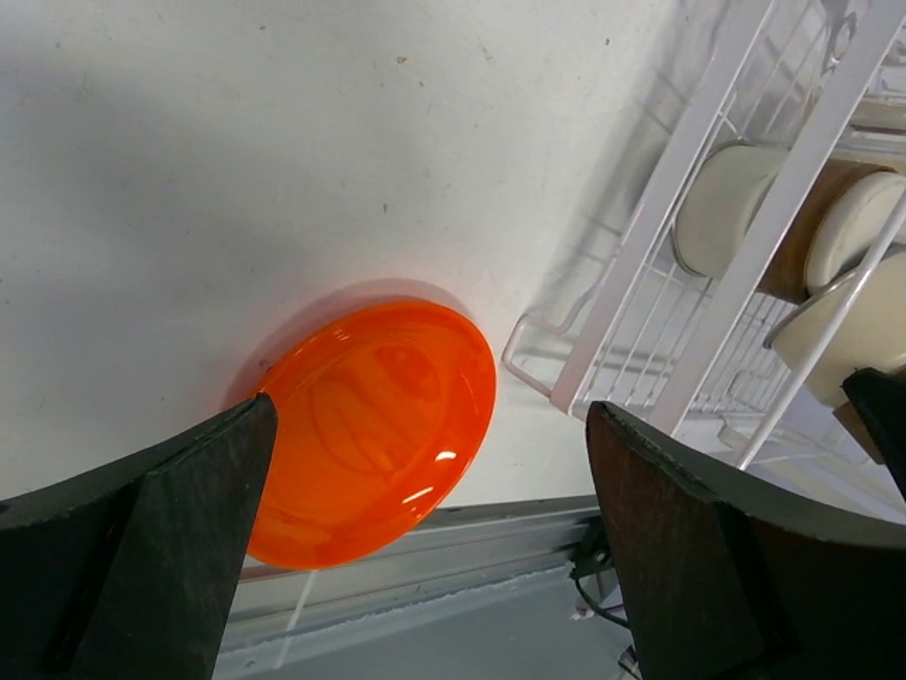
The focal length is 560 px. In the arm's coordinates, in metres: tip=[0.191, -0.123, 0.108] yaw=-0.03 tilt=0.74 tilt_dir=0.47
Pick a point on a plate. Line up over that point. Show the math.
Plate: pixel (382, 397)
Going straight down, the gripper lands at: (274, 279)
Offset right in the picture ≈ 0.041 m
Offset up in the picture ≈ -0.074 m
Picture right, in the arm's axes = (cos(yaw), sin(yaw)) = (cos(-0.03), sin(-0.03)) = (1.000, -0.030)
Picture up, in the arm's axes = (-sin(yaw), cos(yaw)) = (0.030, 1.000)
Move = offset right × picture right + offset up × picture up = 0.041 × (1.000, -0.030) + (-0.074) × (0.030, 1.000) = (0.039, -0.075) m
New position = tip + move = (0.191, -0.123) + (0.039, -0.075) = (0.230, -0.198) m
Distance to move = √(0.039² + (-0.075)²) = 0.085 m
Lined up before moving (within 0.02 m)? 0.085 ≥ 0.02, so no
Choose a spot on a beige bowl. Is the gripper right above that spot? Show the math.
Beige bowl: pixel (869, 340)
Going straight down, the gripper lands at: (274, 279)
Offset right in the picture ≈ 0.197 m
Offset up in the picture ≈ -0.029 m
Picture right, in the arm's axes = (cos(yaw), sin(yaw)) = (cos(-0.03), sin(-0.03)) = (1.000, -0.030)
Picture up, in the arm's axes = (-sin(yaw), cos(yaw)) = (0.030, 1.000)
Move = offset right × picture right + offset up × picture up = 0.197 × (1.000, -0.030) + (-0.029) × (0.030, 1.000) = (0.196, -0.035) m
New position = tip + move = (0.191, -0.123) + (0.196, -0.035) = (0.387, -0.158) m
Distance to move = √(0.196² + (-0.035)²) = 0.199 m
Lined up (within 0.02 m)? 0.199 ≥ 0.02, so no
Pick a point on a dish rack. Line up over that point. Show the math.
Dish rack: pixel (646, 336)
Going straight down, the gripper lands at: (274, 279)
Offset right in the picture ≈ 0.278 m
Offset up in the picture ≈ -0.128 m
Picture right, in the arm's axes = (cos(yaw), sin(yaw)) = (cos(-0.03), sin(-0.03)) = (1.000, -0.030)
Picture up, in the arm's axes = (-sin(yaw), cos(yaw)) = (0.030, 1.000)
Move = offset right × picture right + offset up × picture up = 0.278 × (1.000, -0.030) + (-0.128) × (0.030, 1.000) = (0.274, -0.136) m
New position = tip + move = (0.191, -0.123) + (0.274, -0.136) = (0.465, -0.259) m
Distance to move = √(0.274² + (-0.136)²) = 0.306 m
Lined up before moving (within 0.02 m)? 0.306 ≥ 0.02, so no
